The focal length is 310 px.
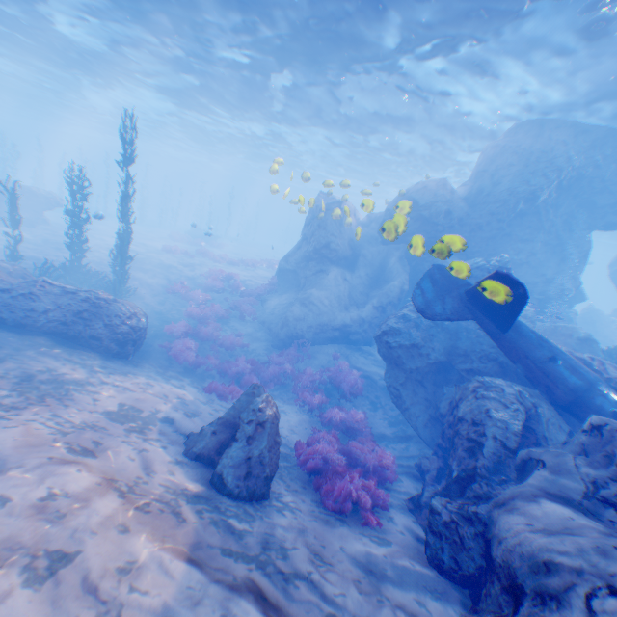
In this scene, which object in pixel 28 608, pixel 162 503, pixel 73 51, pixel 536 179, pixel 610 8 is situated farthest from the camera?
pixel 73 51

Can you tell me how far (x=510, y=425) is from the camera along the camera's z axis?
6.60m

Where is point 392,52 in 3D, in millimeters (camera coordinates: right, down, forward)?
(3762, -11415, 13758)

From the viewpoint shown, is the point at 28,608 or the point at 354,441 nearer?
the point at 28,608

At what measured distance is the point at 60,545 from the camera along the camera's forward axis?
314cm

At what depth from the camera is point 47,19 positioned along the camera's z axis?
1783 cm

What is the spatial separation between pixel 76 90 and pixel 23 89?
10851 mm

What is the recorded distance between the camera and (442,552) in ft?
17.5

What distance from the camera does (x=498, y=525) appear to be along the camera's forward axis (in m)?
4.79

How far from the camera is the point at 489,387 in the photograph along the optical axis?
8000 millimetres

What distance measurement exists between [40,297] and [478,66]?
19.2m

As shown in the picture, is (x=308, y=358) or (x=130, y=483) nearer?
(x=130, y=483)

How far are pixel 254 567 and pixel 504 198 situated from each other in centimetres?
1901

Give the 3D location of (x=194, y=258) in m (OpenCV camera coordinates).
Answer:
(-9.76, -4.24, 26.34)

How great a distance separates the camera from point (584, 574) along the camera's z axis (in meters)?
3.57

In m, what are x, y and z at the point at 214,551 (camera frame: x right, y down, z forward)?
(-1.19, 3.09, 3.92)

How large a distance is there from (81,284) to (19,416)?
1253 cm

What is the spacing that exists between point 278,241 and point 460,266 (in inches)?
2898

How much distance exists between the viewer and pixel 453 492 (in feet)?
22.0

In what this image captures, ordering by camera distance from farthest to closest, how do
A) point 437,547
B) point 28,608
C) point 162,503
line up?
point 437,547
point 162,503
point 28,608

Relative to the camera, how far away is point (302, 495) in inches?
271

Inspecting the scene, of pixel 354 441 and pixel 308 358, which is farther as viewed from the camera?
pixel 308 358

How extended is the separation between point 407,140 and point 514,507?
25.6 meters
